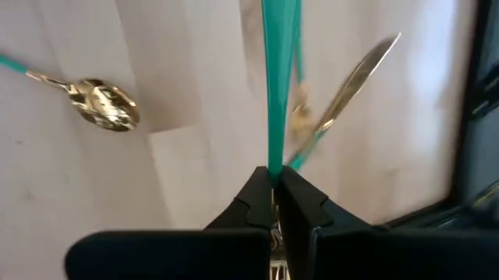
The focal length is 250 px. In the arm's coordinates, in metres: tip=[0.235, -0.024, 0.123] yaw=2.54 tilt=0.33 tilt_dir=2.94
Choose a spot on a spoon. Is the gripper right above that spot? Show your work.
Spoon: pixel (105, 105)
Going straight down, the gripper lands at: (217, 126)
Gap right in the picture ≈ -0.085 m
Gap up in the picture ≈ 0.025 m
Picture right, in the arm's axes = (cos(yaw), sin(yaw)) = (cos(2.54), sin(2.54)) = (-0.824, 0.566)
Picture up, in the arm's axes = (-sin(yaw), cos(yaw)) = (-0.566, -0.824)
Move = gap right × picture right + gap up × picture up = -0.085 × (-0.824, 0.566) + 0.025 × (-0.566, -0.824) = (0.056, -0.069) m
Goal = tip + move = (0.235, -0.024) + (0.056, -0.069) = (0.291, -0.093) m
Length of the move = √(0.056² + (-0.069)²) = 0.089 m
Lined up (within 0.02 m)? 0.089 ≥ 0.02, so no
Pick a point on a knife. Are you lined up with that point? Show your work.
Knife: pixel (352, 78)
Going straight down, the gripper lands at: (217, 126)
Gap right in the picture ≈ 0.146 m
Gap up in the picture ≈ 0.045 m
Picture right, in the arm's axes = (cos(yaw), sin(yaw)) = (cos(2.54), sin(2.54)) = (-0.824, 0.566)
Picture up, in the arm's axes = (-sin(yaw), cos(yaw)) = (-0.566, -0.824)
Move = gap right × picture right + gap up × picture up = 0.146 × (-0.824, 0.566) + 0.045 × (-0.566, -0.824) = (-0.146, 0.046) m
Goal = tip + move = (0.235, -0.024) + (-0.146, 0.046) = (0.089, 0.022) m
Length of the move = √((-0.146)² + 0.046²) = 0.153 m
Lined up (within 0.02 m)? 0.153 ≥ 0.02, so no
